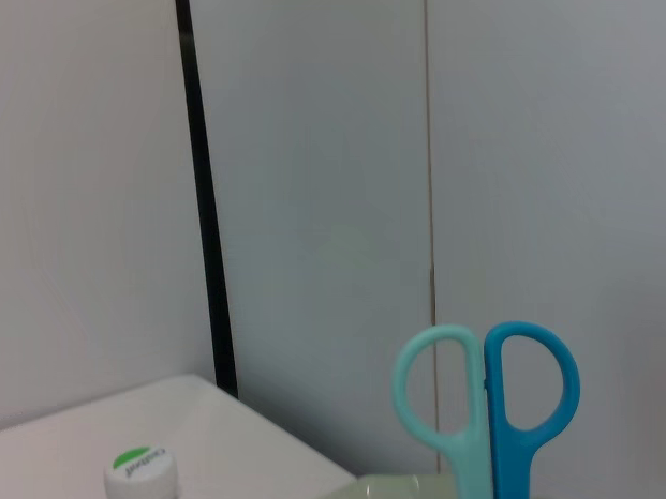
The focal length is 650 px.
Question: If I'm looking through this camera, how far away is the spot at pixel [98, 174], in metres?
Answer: 0.730 metres

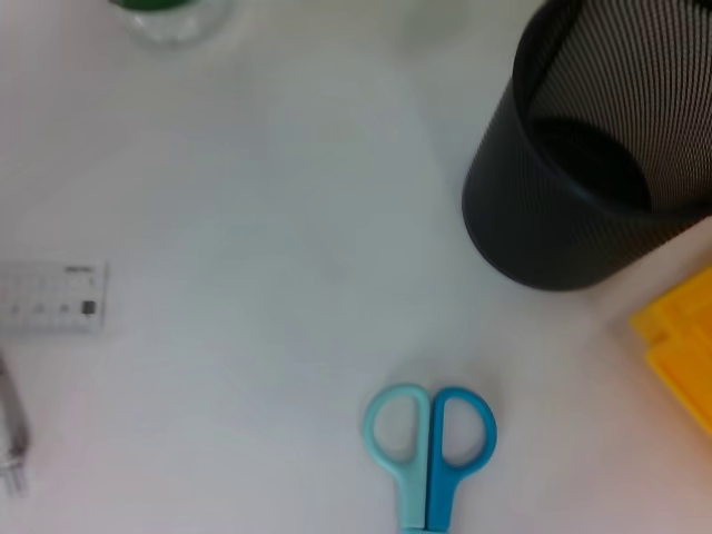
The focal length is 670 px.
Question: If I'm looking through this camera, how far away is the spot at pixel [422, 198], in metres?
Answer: 0.293 metres

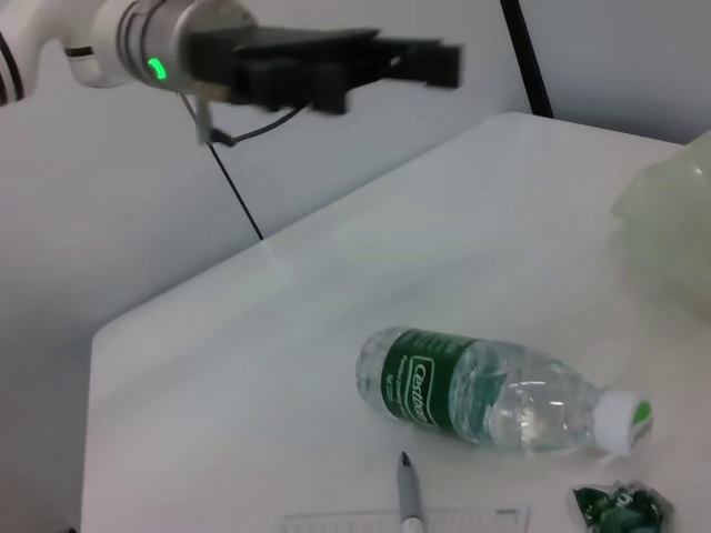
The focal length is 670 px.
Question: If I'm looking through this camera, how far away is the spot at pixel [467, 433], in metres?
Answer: 0.381 metres

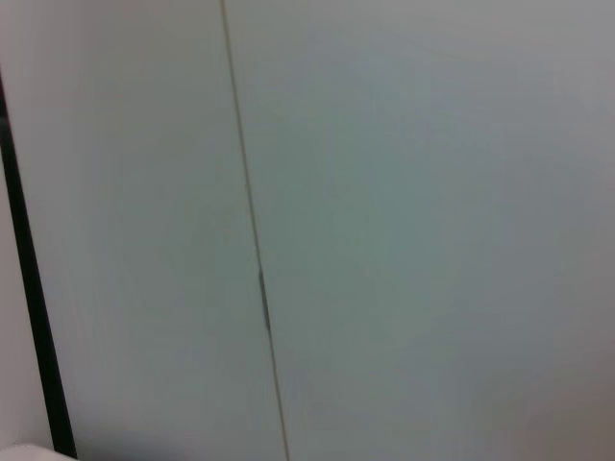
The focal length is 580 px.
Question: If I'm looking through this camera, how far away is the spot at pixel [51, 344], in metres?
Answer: 0.730 metres

